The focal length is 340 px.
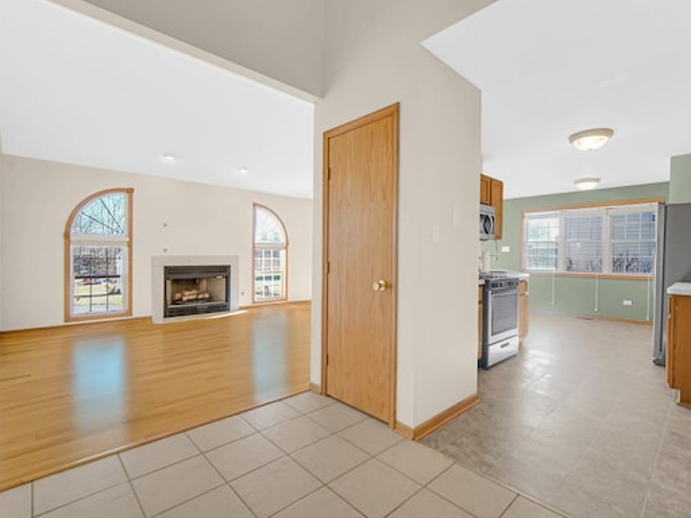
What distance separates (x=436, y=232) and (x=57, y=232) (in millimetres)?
6135

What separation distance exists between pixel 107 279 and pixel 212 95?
4516 mm

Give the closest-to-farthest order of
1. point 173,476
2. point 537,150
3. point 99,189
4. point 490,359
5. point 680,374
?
point 173,476 → point 680,374 → point 490,359 → point 537,150 → point 99,189

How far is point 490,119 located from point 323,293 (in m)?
2.39

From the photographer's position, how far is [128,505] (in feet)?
5.33

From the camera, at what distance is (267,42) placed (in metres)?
2.45

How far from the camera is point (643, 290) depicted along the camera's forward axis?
572 centimetres

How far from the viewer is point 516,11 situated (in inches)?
71.3

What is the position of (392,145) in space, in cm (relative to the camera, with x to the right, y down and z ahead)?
(32, -76, 223)

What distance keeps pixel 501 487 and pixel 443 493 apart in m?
0.30

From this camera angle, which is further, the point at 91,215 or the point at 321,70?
the point at 91,215

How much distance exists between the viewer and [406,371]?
216cm

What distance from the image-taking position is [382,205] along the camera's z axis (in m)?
2.31

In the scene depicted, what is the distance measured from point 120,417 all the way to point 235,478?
1252 millimetres

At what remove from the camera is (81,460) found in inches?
78.2

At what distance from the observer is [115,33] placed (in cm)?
245

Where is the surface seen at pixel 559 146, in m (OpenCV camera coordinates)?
(2.66, -1.39, 3.97)

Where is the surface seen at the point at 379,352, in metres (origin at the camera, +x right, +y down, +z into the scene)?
(0.25, 0.65, 2.33)

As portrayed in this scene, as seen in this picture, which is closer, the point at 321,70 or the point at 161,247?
the point at 321,70

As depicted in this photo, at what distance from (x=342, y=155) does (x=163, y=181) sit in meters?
5.18

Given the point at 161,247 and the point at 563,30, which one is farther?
the point at 161,247

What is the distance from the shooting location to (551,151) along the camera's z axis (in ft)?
13.7

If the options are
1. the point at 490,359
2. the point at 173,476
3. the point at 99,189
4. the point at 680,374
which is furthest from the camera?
the point at 99,189
